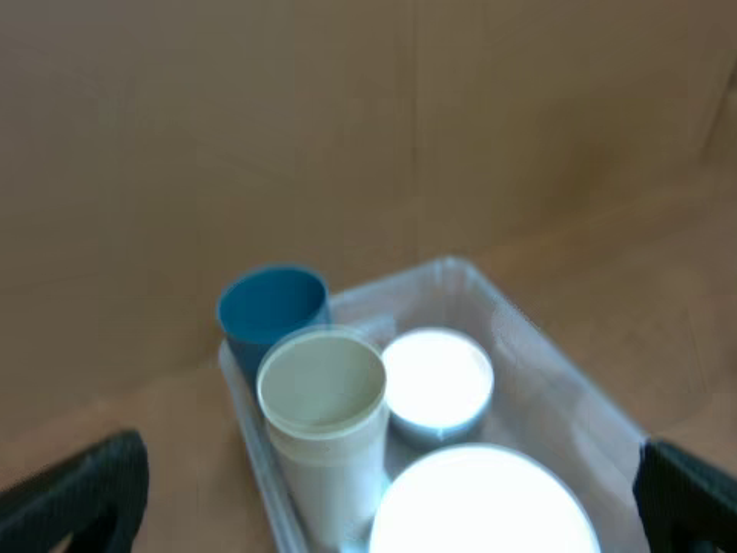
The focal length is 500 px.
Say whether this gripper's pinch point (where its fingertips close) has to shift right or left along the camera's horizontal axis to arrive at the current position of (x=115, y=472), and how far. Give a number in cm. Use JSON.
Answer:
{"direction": "left", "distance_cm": 4.7}

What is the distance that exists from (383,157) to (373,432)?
377 mm

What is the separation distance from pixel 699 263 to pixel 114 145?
2.531ft

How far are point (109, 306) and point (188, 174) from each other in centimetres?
17.4

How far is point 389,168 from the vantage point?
24.96 inches

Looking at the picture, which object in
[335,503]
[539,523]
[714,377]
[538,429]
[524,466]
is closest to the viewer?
[335,503]

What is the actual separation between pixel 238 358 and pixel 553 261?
510 mm

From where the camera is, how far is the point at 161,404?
1.940 ft

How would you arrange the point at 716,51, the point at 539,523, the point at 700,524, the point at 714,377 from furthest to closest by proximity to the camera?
the point at 716,51
the point at 714,377
the point at 539,523
the point at 700,524

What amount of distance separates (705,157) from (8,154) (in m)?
1.11

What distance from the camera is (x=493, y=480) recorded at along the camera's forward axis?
45.4cm

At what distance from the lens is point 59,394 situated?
592 millimetres

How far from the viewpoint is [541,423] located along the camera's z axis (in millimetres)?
494

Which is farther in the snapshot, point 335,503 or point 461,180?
point 461,180

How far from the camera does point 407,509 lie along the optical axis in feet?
1.43

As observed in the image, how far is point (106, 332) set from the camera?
57.8 cm

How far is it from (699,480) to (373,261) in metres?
0.64

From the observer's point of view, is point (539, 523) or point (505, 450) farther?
point (505, 450)

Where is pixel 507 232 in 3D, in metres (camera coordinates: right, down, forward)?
(0.227, -0.071, 0.803)

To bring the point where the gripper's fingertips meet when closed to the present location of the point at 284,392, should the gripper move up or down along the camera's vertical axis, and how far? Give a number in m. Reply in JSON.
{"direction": "down", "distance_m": 0.052}

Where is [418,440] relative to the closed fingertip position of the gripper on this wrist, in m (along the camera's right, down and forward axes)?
(0.046, 0.130, 0.402)

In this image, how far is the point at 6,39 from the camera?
1.312ft

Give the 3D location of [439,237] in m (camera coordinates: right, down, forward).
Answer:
(0.107, -0.058, 0.740)

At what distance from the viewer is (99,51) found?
16.94 inches

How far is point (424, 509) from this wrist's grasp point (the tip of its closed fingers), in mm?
387

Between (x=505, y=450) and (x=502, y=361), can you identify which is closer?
(x=505, y=450)

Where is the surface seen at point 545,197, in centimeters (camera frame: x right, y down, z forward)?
(29.0, -12.9, 80.0)
